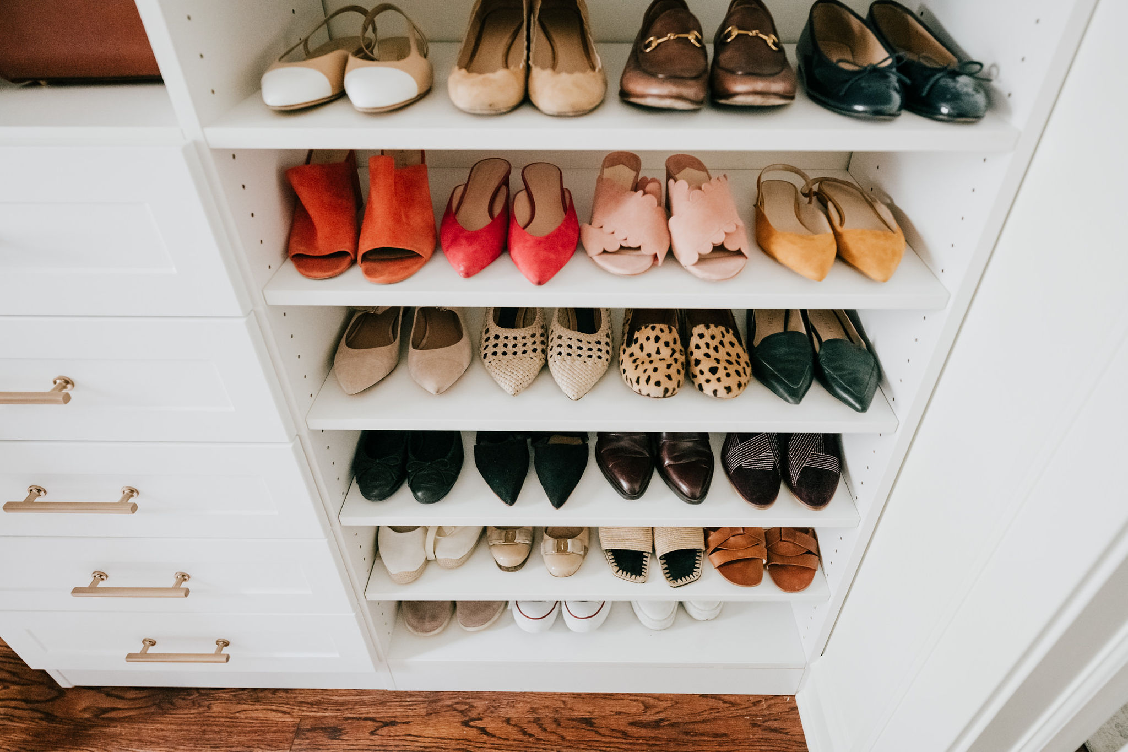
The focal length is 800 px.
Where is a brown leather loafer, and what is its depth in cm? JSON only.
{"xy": [685, 464], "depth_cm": 121.3}
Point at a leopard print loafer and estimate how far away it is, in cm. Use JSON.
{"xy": [652, 352], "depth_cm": 110.9}
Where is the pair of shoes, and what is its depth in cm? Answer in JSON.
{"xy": [650, 228], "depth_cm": 99.3}
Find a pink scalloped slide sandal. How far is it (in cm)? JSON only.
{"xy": [704, 220], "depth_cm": 98.7}
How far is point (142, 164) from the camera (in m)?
0.81
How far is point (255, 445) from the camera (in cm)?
103.5
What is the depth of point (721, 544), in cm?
134.3
